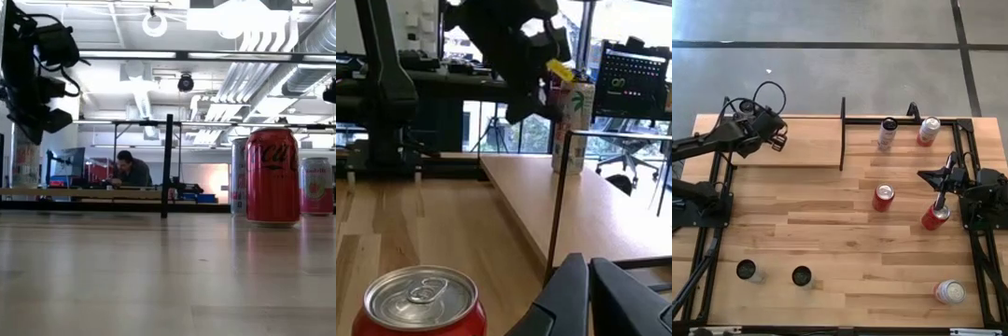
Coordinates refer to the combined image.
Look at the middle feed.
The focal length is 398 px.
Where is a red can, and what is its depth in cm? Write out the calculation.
Location: (424, 313)
Edge pixels: (358, 313), (482, 307)
Span in the image = sqrt((482 - 358)**2 + (313 - 307)**2) = 124 px
Physical span ~ 5.7 cm
Depth = focal length * physical span / span in the image = 398 * 5.7 / 124 = 18.3 cm
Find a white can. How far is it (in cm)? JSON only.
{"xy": [577, 111], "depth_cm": 65.3}
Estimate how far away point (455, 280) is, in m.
0.212
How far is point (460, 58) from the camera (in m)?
1.189
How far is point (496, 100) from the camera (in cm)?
115.8
